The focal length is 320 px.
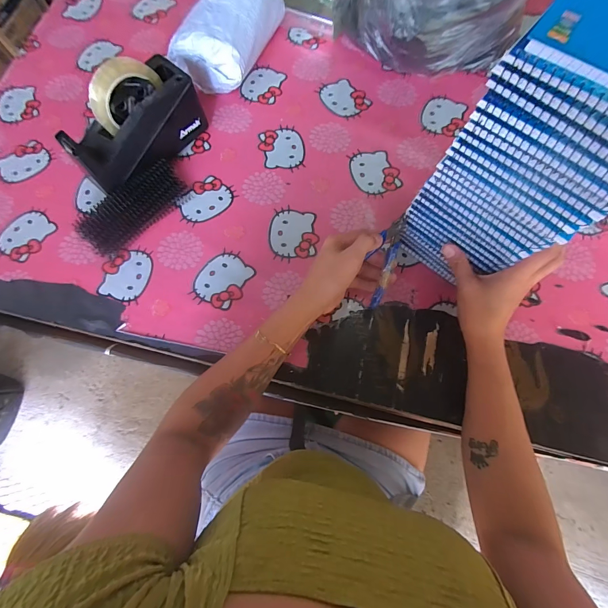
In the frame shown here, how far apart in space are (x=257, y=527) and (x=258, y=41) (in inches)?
26.47

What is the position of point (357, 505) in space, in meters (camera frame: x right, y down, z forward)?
(0.043, 0.162, 0.258)

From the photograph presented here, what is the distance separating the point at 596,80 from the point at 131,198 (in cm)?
52.6

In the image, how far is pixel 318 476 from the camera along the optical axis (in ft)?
1.186

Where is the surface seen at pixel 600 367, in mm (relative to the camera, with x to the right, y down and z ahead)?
(390, 83, 422)

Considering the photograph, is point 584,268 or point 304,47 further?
point 304,47

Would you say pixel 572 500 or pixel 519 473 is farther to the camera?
pixel 572 500

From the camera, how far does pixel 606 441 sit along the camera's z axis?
1.322ft

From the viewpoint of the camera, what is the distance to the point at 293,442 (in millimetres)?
477

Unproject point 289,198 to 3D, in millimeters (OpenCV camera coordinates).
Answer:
(-23, -166, 506)

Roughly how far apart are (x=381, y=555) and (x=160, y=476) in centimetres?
21.7

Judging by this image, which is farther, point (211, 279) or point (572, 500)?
point (572, 500)

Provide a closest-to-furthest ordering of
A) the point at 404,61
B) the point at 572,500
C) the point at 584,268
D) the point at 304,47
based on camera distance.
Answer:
1. the point at 584,268
2. the point at 404,61
3. the point at 304,47
4. the point at 572,500

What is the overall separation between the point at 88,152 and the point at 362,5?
496mm

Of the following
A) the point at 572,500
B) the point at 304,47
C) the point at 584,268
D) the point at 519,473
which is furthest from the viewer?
the point at 572,500

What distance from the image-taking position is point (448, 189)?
0.339 metres

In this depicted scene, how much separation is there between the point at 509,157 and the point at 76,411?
159.1 cm

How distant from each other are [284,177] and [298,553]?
483 mm

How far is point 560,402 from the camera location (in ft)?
1.364

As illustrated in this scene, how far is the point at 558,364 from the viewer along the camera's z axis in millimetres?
425

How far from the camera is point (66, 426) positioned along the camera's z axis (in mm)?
1282

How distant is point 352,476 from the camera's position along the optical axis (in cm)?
37.2

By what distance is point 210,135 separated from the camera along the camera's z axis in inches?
21.52
